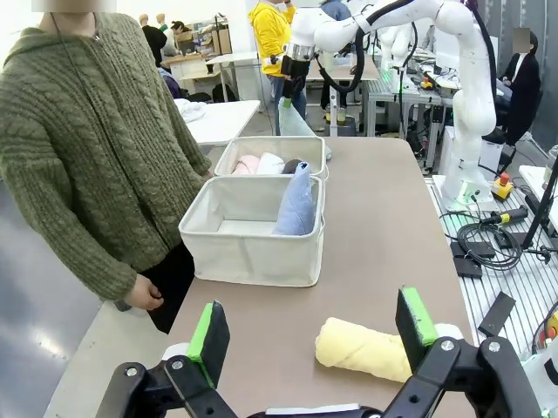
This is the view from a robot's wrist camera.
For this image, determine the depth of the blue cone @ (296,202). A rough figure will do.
~66 cm
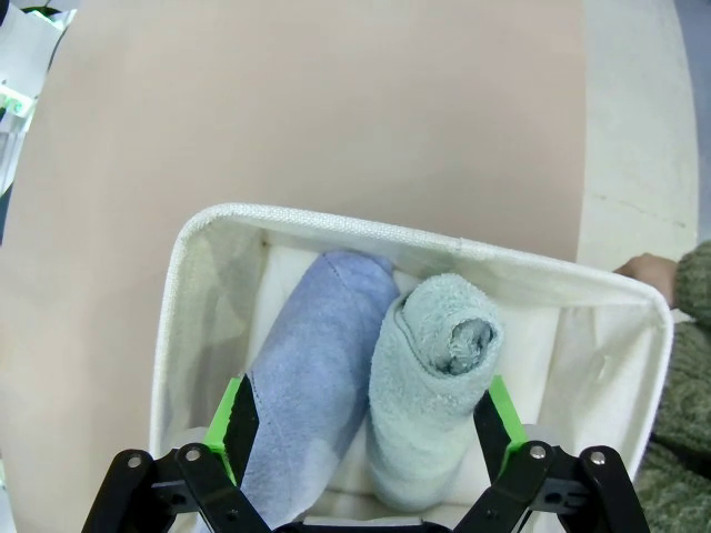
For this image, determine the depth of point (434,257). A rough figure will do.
~20 cm
